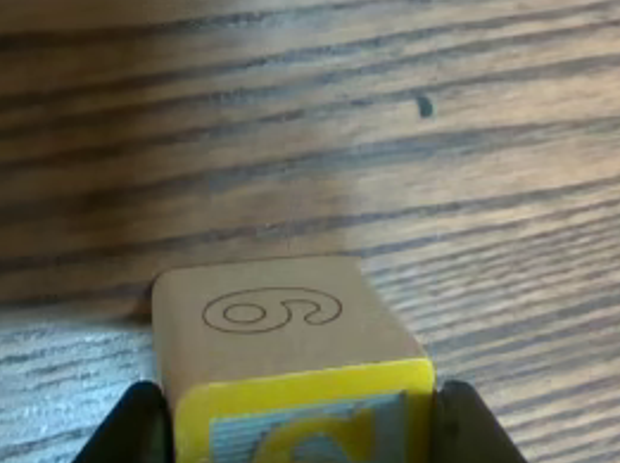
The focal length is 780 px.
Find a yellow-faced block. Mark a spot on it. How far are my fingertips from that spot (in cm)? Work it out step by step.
Where the fingertips would meet: pixel (280, 426), depth: about 9.5 cm
Yellow-faced block: pixel (293, 364), depth: about 8.5 cm
Forward = object depth - fingertip depth = 8.5 - 9.5 = -1.0 cm
Right of the fingertips: about 0.2 cm
Down from the fingertips: about -1.0 cm
Straight-line distance = sqrt(forward^2 + right^2 + down^2) = sqrt((-1.0)^2 + 0.2^2 + (-1.0)^2) = 1.4 cm
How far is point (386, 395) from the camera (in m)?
0.085
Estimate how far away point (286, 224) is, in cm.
11.1
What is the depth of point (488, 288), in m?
0.123
